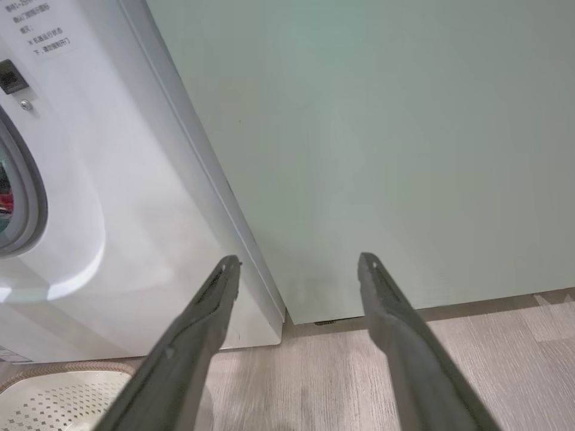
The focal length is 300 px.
Tell me: the spot at pixel (205, 57) or the pale green cabinet near (422, 149), which is nearer the camera? spot at pixel (205, 57)
Please identify which of the spot at pixel (256, 392) and the spot at pixel (389, 177) is nearest the camera. spot at pixel (389, 177)
Checking: how far is the white front-loading washing machine near (110, 197) from my camera right now, in cm? Just the number. 28
